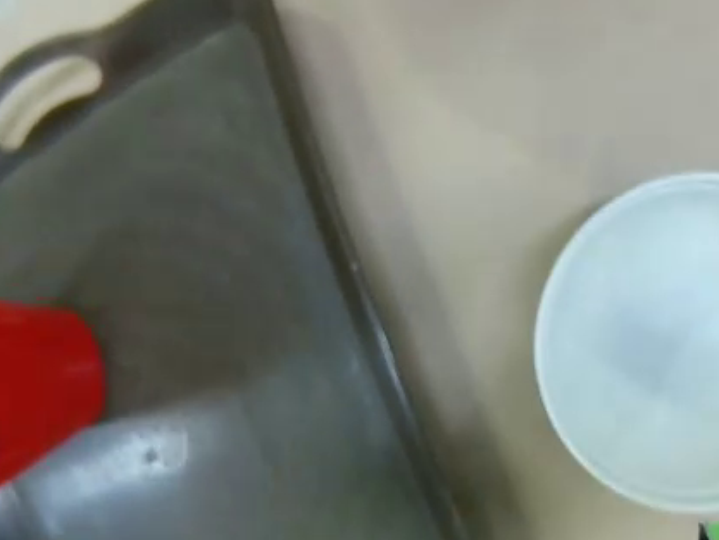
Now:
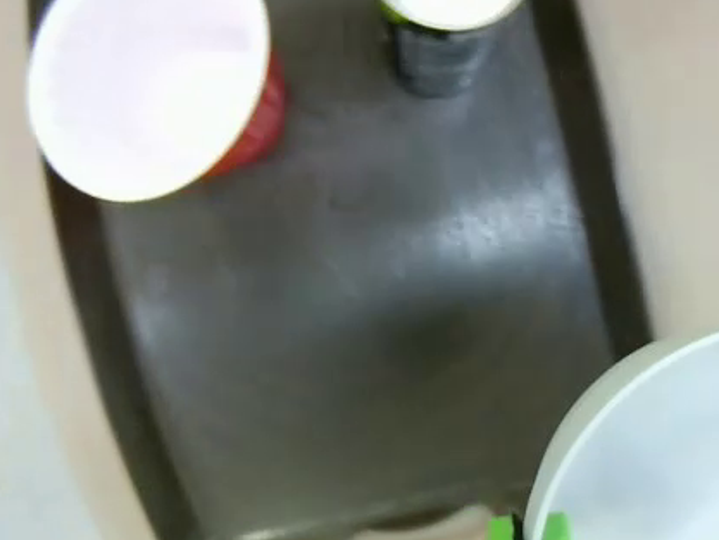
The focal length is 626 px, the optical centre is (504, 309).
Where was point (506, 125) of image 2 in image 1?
[304, 368]
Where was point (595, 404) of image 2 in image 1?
moved
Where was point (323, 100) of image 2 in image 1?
[132, 358]
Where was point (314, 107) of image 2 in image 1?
[126, 366]
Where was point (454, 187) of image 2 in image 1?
[264, 444]
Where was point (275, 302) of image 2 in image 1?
out of view
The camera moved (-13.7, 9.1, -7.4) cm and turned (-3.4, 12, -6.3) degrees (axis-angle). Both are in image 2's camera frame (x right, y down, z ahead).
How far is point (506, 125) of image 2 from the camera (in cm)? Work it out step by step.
Same point in image 1: (304, 368)
Lens distortion: too large to triangulate
Estimated depth ≈ 30.5 cm
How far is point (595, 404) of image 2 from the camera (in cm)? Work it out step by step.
Same point in image 1: it moved, so can't triangulate
Estimated depth ≈ 12.8 cm
